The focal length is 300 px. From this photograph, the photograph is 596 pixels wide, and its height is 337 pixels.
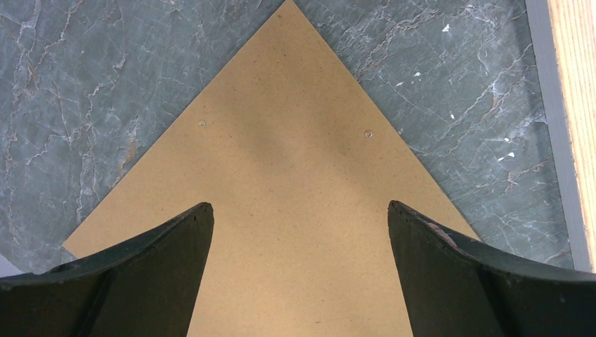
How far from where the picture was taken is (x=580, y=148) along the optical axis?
0.510ft

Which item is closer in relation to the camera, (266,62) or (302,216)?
(266,62)

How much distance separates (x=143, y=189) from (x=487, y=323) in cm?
24.1

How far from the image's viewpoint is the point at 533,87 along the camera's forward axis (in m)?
0.16

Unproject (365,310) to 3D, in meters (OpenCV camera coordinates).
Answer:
(0.052, 0.117, 0.250)

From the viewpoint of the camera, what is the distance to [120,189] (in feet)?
0.81

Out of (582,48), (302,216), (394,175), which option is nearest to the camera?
(582,48)

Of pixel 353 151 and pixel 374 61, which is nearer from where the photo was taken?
pixel 374 61

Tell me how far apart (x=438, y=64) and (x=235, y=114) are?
0.12m

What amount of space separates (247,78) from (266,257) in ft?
0.46

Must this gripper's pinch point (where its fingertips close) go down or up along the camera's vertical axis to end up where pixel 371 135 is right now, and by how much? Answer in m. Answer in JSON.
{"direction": "up", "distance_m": 0.039}

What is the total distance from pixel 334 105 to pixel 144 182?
160mm

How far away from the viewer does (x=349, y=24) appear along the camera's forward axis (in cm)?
16.7

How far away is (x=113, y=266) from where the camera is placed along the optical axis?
74 mm

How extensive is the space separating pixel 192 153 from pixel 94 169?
3.82 inches

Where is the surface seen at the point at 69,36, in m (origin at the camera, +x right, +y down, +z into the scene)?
(-0.156, -0.089, 0.201)

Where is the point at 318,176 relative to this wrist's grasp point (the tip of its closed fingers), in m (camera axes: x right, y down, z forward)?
(0.012, -0.014, 0.057)

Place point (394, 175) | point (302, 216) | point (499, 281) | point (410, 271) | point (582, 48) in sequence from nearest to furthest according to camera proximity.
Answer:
point (499, 281) → point (410, 271) → point (582, 48) → point (394, 175) → point (302, 216)

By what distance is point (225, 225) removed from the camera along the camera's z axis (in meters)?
0.24

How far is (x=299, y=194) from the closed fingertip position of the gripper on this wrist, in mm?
66

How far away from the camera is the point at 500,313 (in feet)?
0.21

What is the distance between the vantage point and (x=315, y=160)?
0.661 ft

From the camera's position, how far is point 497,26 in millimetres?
154

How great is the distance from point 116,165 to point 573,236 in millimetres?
325

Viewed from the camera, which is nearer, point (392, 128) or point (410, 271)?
point (410, 271)

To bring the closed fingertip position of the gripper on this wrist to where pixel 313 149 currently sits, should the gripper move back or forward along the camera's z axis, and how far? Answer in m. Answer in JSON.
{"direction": "forward", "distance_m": 0.050}

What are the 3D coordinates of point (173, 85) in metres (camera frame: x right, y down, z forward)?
(-0.086, -0.056, 0.202)
